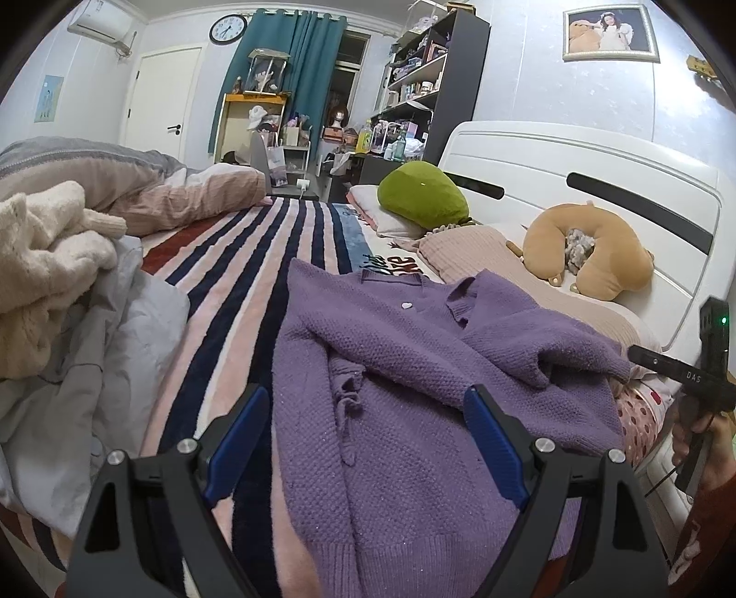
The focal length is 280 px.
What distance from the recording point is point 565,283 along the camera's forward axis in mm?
604

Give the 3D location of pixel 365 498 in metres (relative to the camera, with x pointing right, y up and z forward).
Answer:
(0.000, -0.147, 0.184)

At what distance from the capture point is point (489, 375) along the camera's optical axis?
315 millimetres

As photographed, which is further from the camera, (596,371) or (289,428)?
(596,371)

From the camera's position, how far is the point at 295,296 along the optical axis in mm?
403

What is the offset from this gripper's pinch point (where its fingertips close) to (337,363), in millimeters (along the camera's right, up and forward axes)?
(-33, -26, 185)

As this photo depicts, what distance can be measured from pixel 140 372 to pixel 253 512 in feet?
0.56

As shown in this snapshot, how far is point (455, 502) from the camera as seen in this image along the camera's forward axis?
0.19 metres

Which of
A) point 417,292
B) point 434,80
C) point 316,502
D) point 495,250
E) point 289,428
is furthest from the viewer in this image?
point 434,80

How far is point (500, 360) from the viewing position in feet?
1.03

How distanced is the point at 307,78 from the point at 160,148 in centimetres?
181.0

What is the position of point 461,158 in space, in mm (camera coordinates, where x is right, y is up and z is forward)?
(498, 795, 1261)

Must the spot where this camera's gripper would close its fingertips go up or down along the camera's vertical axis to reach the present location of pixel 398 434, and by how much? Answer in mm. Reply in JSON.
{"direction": "down", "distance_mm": 76}

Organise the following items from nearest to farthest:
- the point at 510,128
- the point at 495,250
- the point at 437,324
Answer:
the point at 437,324, the point at 495,250, the point at 510,128

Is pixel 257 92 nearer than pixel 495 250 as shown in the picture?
No

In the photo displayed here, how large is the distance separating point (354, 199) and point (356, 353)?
1.24m

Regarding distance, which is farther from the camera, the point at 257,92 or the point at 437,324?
the point at 257,92

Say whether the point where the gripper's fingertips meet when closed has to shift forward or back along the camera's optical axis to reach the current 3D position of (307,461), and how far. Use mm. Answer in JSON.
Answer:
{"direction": "forward", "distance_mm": 52}

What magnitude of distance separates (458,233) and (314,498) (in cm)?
77.2

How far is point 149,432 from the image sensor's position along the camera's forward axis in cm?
18.5

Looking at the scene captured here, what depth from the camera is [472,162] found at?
1169mm

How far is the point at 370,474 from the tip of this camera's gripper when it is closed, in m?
0.13

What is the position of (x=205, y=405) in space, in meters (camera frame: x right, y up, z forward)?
(-0.161, -0.095, 0.238)

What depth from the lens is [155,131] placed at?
2.01 meters

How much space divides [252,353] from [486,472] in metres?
0.29

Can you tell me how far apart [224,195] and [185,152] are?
2528 mm

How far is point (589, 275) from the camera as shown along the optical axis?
53.2 centimetres
